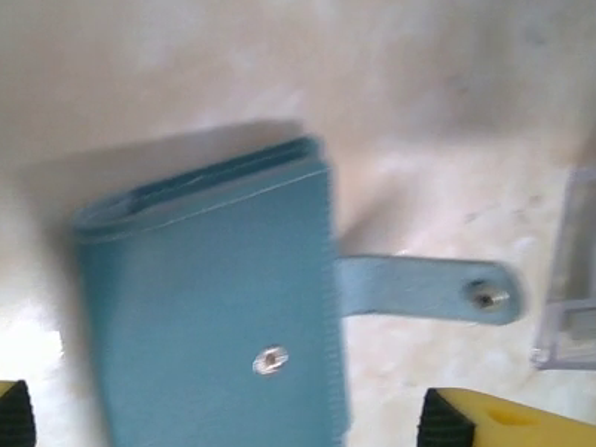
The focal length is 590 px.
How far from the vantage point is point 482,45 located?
0.225 meters

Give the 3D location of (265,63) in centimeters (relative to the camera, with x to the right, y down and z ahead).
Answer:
(-0.9, -4.5, 16.1)

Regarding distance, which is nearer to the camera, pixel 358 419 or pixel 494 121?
pixel 358 419

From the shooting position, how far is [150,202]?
0.138 metres

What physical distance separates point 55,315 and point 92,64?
2.37 inches

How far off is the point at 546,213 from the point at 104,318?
219 millimetres

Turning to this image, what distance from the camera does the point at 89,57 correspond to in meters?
0.128

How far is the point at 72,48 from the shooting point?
0.411 ft

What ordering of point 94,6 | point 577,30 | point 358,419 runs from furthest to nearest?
point 577,30
point 358,419
point 94,6

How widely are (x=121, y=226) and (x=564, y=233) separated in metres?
0.236

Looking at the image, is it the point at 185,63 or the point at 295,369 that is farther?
the point at 295,369

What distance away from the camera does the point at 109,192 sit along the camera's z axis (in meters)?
0.138

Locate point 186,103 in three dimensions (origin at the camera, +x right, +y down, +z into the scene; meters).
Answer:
(-0.029, -0.031, 0.147)

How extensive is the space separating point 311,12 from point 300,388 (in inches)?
4.28

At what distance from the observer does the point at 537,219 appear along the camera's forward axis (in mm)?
276

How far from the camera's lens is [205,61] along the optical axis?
149mm

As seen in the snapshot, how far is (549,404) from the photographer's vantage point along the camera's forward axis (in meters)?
0.320

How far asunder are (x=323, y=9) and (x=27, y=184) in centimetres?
9.9

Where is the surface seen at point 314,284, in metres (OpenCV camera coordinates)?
(0.004, 0.017, 0.166)

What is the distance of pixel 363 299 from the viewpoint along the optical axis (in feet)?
0.623

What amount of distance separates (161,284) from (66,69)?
0.053 meters

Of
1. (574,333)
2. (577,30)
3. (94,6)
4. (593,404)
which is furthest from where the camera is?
(593,404)

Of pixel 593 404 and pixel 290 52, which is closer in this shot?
pixel 290 52
